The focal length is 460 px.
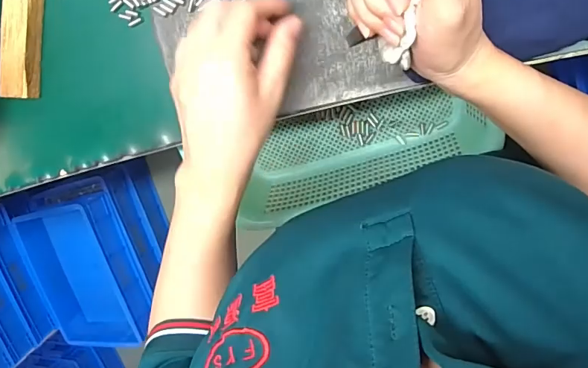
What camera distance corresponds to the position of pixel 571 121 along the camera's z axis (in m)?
0.248

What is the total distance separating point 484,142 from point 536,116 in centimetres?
14.9

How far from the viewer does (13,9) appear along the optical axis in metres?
0.350

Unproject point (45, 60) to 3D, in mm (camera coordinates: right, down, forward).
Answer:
(-241, -120, 385)

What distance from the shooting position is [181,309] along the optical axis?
1.103 ft

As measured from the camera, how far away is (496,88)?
0.806ft

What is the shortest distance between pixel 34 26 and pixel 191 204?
24.4cm

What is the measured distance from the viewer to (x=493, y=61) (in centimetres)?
24.1

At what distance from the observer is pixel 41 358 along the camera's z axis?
139.5cm

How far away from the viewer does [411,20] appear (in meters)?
0.219

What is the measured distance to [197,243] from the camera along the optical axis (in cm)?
31.5

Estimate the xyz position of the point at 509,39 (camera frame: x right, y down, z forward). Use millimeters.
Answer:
(138, -90, 257)

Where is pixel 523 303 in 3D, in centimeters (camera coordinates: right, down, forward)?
(9.8, 5.1, 17.2)

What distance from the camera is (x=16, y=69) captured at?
367 mm
